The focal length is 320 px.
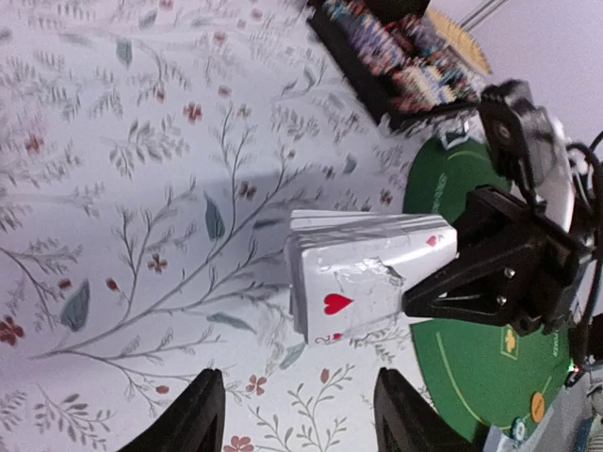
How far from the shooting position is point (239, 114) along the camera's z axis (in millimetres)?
260

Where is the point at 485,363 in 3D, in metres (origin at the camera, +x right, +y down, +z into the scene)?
(0.221, 0.168, 0.311)

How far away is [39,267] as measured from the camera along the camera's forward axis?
5.95 inches

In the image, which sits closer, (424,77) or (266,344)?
(266,344)

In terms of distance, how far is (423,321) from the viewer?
0.927 feet

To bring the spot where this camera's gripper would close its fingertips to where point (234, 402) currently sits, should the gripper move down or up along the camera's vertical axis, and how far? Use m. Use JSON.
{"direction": "down", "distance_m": 0.066}

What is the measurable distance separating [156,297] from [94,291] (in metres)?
0.040

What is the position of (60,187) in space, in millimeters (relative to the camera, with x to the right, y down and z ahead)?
(-158, -23, 172)

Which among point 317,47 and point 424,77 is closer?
point 317,47

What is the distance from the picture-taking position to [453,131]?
1.440ft

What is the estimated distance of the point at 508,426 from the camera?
11.92 inches

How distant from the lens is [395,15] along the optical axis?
0.435m

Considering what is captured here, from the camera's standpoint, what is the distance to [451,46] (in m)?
0.594

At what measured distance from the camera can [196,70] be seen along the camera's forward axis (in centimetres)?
25.3

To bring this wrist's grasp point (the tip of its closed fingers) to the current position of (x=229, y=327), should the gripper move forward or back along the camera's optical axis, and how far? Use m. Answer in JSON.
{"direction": "forward", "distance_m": 0.107}

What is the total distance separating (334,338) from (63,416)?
0.556 ft

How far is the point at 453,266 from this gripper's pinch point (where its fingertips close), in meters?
0.108

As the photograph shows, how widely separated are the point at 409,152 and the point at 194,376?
1.060 feet

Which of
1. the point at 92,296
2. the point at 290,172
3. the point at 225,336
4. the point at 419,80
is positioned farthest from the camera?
the point at 419,80

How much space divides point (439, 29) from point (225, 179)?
61.3 cm

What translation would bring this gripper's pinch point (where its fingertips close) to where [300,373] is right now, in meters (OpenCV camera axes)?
(0.000, 0.056, 0.118)

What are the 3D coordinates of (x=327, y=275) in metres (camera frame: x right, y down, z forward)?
(0.013, 0.025, 0.147)

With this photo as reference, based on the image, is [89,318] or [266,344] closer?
[89,318]

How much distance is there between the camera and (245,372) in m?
0.195

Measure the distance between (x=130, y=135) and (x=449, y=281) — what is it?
0.230 metres

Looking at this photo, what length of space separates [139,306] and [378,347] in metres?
0.188

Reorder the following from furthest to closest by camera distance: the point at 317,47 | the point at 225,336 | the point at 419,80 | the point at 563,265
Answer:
the point at 419,80 > the point at 317,47 > the point at 225,336 > the point at 563,265
